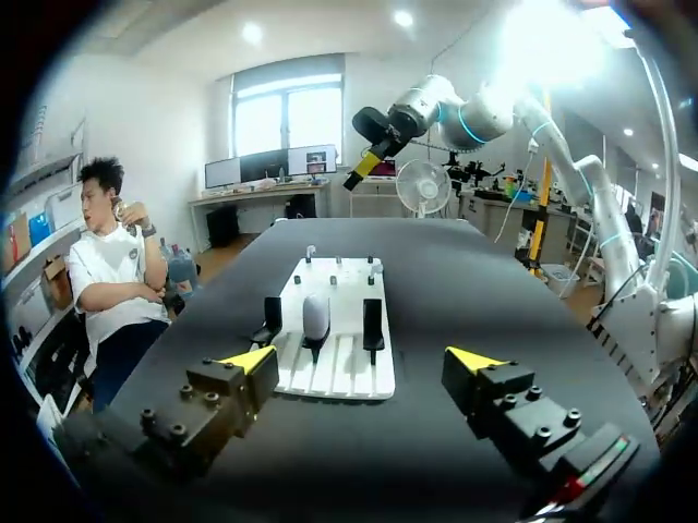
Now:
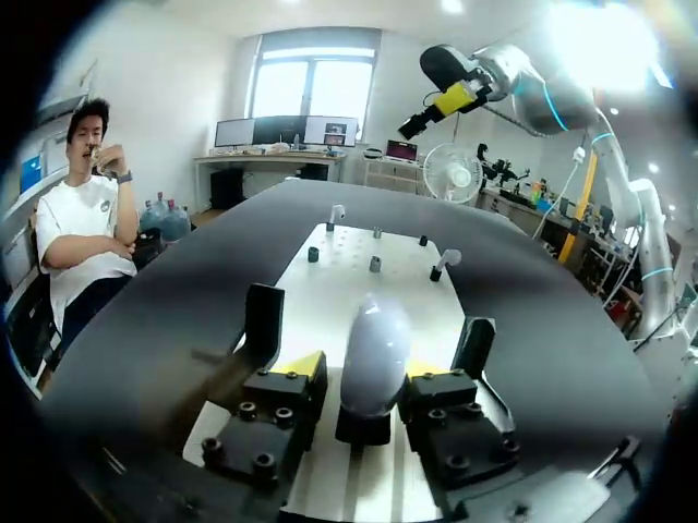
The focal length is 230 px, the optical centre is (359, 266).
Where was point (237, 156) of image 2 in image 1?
[228, 196]
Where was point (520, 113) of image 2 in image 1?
[445, 137]
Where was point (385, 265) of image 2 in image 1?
[341, 279]
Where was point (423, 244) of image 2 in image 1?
[370, 261]
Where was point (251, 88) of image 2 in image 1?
[231, 128]
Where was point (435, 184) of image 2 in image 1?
[409, 199]
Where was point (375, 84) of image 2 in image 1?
[346, 108]
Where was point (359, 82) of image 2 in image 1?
[331, 108]
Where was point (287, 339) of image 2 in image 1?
[285, 322]
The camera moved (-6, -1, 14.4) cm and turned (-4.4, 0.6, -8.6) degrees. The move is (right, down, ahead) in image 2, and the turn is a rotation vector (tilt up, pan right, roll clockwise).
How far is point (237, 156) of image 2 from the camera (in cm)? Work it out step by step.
Same point in image 1: (228, 196)
Lens distortion: too large to triangulate
Depth by eye ~ 185.1 cm
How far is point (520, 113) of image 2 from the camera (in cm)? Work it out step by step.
Same point in image 1: (445, 137)
Lens distortion: too large to triangulate
Depth by eye ~ 27.3 cm
